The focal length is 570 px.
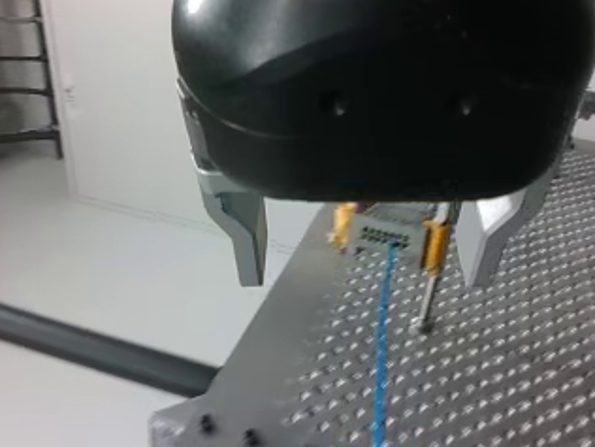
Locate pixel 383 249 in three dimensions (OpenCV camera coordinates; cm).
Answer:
(4.9, 1.5, 32.3)

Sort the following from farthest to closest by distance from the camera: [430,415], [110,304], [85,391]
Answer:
[110,304] > [85,391] > [430,415]

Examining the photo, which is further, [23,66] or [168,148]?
[23,66]

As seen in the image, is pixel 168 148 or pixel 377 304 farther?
pixel 168 148

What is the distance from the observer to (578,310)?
0.50 m

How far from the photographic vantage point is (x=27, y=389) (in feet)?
4.12

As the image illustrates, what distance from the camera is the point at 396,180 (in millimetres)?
89

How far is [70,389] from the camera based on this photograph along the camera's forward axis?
1.26 metres

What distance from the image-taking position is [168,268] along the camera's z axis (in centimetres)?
163.8

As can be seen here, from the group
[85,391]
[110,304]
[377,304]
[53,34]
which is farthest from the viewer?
[53,34]

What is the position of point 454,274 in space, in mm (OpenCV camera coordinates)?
(148, 48, 534)

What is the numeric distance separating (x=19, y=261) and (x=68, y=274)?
153mm

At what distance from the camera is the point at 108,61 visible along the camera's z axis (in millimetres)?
1603

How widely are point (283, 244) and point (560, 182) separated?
1096mm

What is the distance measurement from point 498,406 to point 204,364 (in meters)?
0.22

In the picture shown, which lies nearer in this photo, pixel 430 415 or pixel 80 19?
pixel 430 415

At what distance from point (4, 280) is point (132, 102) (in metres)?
0.59

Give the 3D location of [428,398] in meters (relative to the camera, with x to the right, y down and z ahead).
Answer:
(0.093, 0.125, 0.402)

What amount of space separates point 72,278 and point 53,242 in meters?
0.19

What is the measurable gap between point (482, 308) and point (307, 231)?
0.611 ft

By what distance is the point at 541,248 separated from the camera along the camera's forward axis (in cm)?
58.7

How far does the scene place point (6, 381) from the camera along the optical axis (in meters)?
1.27

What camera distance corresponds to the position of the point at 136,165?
1.75 meters
